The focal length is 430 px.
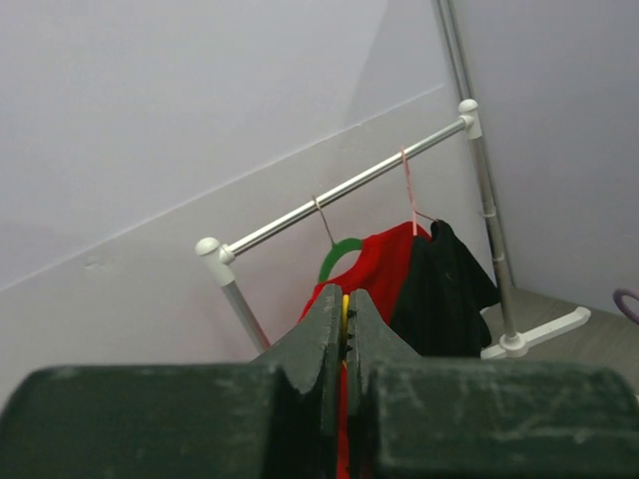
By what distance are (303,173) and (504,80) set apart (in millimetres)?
490

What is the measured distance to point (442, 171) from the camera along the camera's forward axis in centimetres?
100.5

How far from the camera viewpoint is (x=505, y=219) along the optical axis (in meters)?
1.084

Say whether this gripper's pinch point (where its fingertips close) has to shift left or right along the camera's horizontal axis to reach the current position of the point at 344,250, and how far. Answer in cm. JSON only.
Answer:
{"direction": "right", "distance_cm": 3.1}

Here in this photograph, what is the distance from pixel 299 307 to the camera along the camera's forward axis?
2.794 ft

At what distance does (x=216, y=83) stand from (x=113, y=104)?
162mm

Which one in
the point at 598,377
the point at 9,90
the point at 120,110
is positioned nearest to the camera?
the point at 598,377

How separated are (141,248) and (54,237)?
0.385ft

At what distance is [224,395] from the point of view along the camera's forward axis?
0.111 feet

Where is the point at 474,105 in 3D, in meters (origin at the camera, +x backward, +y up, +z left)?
(-0.698, 0.223, -0.258)

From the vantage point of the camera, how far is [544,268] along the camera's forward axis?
105.2 centimetres

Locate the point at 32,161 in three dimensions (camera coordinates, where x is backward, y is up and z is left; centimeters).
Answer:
(-61.9, 10.8, 39.4)

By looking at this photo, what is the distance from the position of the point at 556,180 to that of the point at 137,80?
0.840 metres

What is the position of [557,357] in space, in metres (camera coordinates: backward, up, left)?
(-0.870, -0.249, -0.502)

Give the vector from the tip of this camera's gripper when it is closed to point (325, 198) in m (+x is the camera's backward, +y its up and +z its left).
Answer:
(-0.458, 0.077, -0.002)

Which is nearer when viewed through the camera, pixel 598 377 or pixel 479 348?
pixel 598 377

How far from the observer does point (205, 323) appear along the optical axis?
0.772 meters

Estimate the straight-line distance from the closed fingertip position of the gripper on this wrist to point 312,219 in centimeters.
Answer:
69.3

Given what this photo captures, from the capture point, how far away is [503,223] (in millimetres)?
1095

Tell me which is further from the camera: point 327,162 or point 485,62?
point 485,62

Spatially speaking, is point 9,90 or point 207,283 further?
point 207,283

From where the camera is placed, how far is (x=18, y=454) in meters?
0.032

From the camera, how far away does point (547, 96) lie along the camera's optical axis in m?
0.844

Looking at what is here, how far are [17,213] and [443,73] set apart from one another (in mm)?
859

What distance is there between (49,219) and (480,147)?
0.681 m

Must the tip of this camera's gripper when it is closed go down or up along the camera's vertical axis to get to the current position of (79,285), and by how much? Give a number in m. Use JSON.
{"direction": "down", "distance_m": 0.051}

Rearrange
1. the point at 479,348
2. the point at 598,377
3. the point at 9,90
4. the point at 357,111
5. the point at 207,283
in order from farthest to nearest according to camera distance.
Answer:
the point at 357,111 > the point at 479,348 > the point at 207,283 > the point at 9,90 > the point at 598,377
